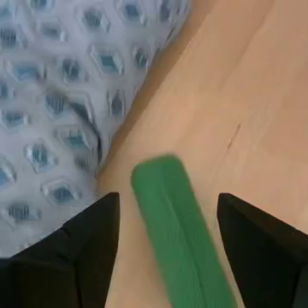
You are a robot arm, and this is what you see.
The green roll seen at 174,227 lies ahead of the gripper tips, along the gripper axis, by 4.1cm.
